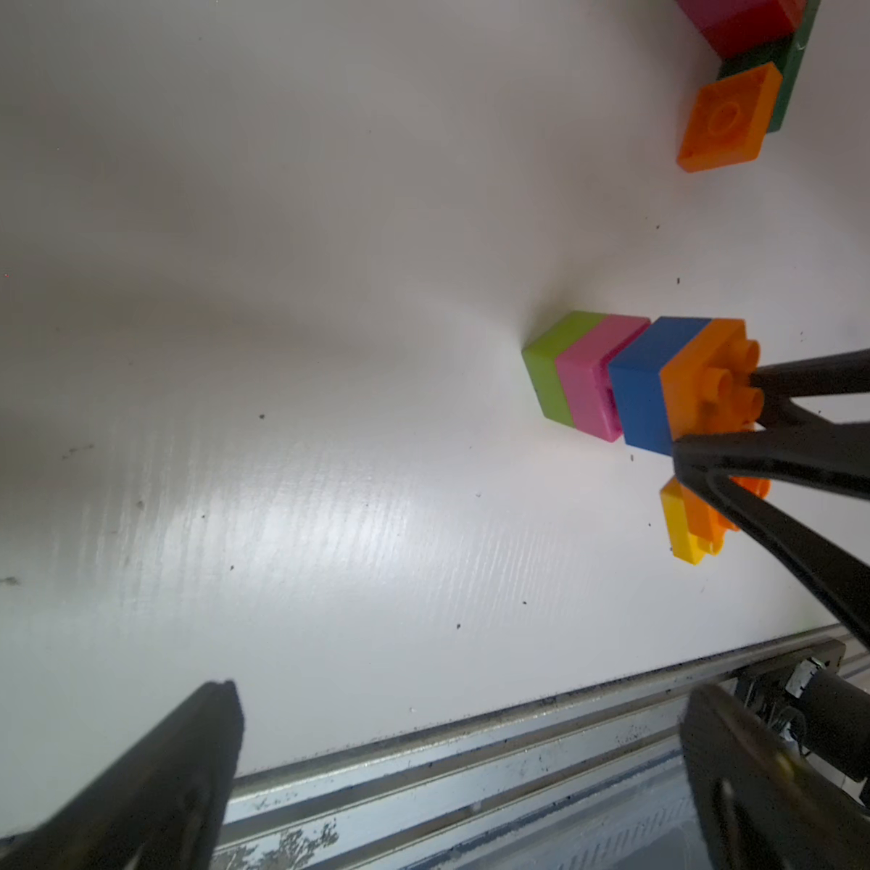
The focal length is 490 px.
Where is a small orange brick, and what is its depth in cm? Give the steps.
Position in the image: (732, 113)
Edges: (694, 106), (767, 129)
Apparent size = sqrt((767 - 694)^2 + (129 - 106)^2) = 77 px
Physical size ≈ 3.3 cm
Distance from the camera = focal length * physical size / apparent size = 490 * 3.3 / 77 = 21.0 cm
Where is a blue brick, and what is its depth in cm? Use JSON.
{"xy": [635, 370], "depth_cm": 15.8}
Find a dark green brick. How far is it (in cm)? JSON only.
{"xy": [780, 52], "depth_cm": 19.4}
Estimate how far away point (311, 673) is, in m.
0.174
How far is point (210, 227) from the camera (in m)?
0.128
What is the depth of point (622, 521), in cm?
24.9
